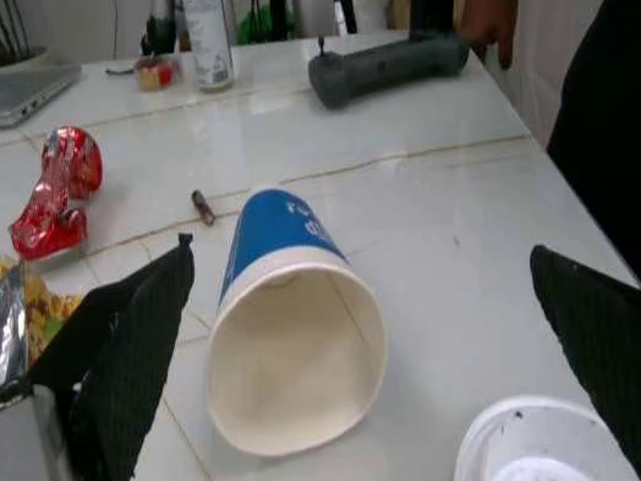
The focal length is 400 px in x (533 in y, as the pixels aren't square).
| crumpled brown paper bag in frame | No. |
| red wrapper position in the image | (53,192) |
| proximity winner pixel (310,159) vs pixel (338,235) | Pixel (338,235). |
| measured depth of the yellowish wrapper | 224mm. |
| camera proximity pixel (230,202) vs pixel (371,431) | Pixel (371,431). |
